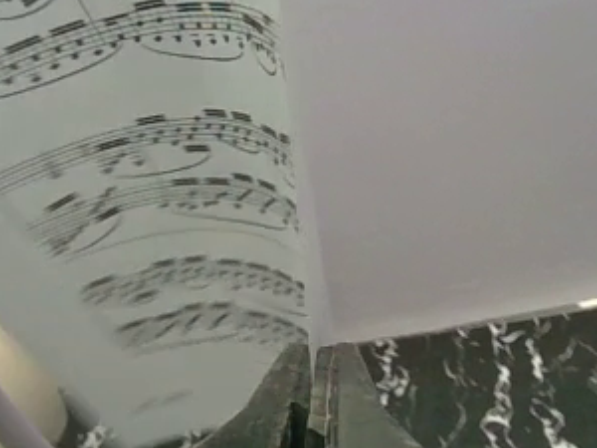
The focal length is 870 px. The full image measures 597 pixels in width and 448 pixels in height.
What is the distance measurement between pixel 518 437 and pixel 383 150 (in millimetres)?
295

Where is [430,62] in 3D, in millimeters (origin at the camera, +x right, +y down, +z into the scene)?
(118, -143, 767)

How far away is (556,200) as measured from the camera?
0.814m

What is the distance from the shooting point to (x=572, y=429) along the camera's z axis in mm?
738

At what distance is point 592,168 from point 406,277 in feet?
0.745

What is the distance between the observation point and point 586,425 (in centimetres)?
73.5

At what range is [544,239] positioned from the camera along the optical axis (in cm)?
84.2

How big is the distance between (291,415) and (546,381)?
738mm

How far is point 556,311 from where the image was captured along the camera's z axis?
86.3cm

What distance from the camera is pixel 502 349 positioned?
84.9cm

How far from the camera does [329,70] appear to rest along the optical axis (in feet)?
2.612

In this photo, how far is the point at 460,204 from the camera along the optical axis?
84.2cm

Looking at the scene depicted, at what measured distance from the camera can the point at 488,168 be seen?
81.4 cm

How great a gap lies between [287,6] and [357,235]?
0.248 metres

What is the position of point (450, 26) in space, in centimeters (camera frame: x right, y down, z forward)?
(13.2, -16.9, 74.3)

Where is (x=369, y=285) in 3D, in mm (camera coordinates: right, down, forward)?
(77, 67, 927)
